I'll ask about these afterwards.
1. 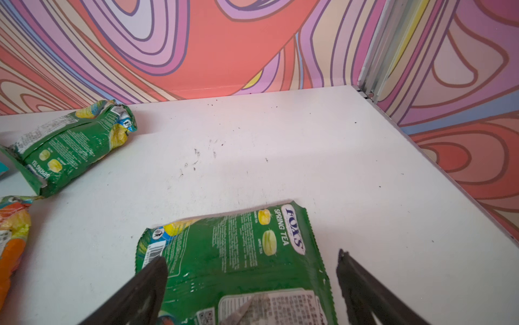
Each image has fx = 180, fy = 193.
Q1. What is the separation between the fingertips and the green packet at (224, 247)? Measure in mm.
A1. 55 mm

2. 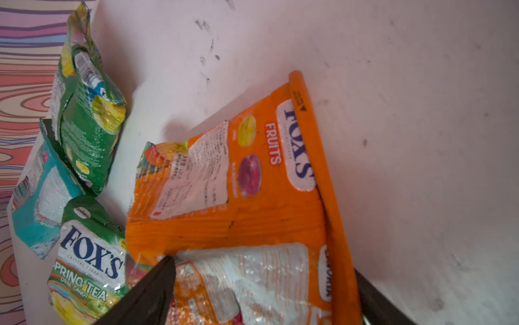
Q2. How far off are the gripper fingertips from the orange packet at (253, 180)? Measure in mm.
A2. 43 mm

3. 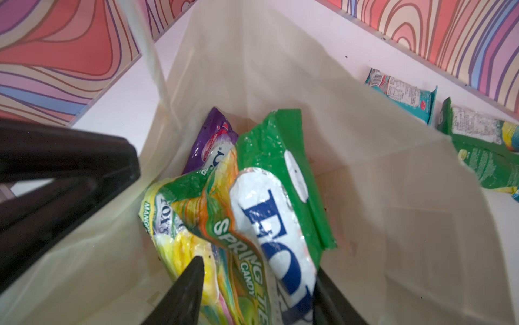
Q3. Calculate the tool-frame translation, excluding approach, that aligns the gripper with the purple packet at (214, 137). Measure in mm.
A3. 33 mm to the left, 35 mm up

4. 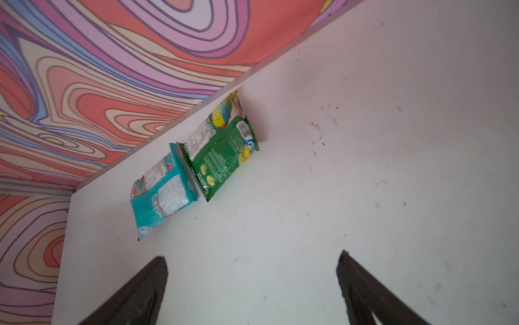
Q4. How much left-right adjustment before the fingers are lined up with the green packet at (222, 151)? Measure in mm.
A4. 51 mm to the left

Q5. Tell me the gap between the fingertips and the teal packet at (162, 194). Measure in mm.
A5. 313 mm

